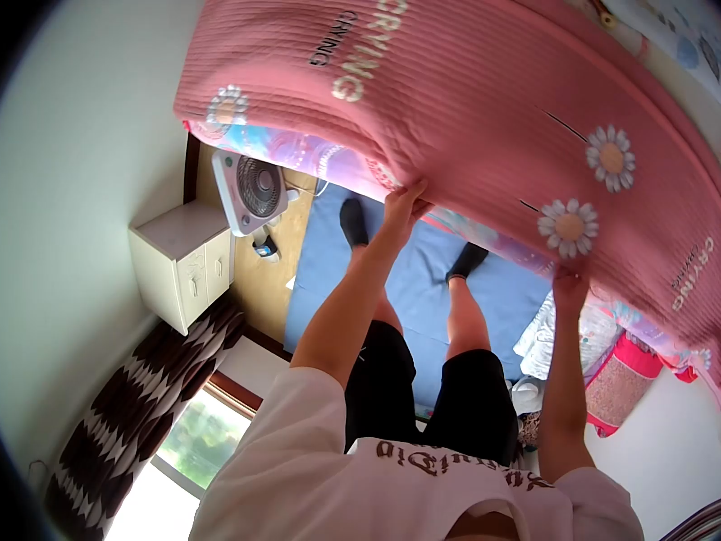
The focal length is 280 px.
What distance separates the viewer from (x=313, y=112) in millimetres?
499

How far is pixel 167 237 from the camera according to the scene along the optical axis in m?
1.17

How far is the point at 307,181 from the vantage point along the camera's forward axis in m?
1.12

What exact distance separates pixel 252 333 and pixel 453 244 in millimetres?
1419

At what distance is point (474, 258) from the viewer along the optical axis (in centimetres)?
105.2

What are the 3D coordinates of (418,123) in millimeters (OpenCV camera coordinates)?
(101, -270, 449)

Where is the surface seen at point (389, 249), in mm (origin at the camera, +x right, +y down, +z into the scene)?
(49, -35, 471)

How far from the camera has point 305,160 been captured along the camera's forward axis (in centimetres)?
58.2

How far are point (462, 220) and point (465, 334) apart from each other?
1.018 feet

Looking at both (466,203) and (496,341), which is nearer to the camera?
(466,203)

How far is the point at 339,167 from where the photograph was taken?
1.874 ft

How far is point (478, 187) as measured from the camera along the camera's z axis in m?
0.49

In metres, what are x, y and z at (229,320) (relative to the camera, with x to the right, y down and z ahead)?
(-0.786, 0.296, 1.498)

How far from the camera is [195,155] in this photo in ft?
3.88

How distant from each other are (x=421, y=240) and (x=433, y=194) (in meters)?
0.54

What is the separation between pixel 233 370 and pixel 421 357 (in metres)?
1.09

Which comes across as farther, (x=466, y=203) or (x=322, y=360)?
(x=466, y=203)

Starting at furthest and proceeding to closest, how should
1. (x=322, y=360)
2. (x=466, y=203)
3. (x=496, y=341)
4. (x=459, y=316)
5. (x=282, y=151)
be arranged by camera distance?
(x=496, y=341)
(x=459, y=316)
(x=282, y=151)
(x=466, y=203)
(x=322, y=360)

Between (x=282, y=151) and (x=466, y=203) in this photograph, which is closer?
(x=466, y=203)

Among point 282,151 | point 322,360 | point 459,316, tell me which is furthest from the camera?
point 459,316

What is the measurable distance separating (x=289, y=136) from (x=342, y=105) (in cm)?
15.0

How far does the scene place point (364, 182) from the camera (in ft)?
1.90

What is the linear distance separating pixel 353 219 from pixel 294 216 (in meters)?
0.34
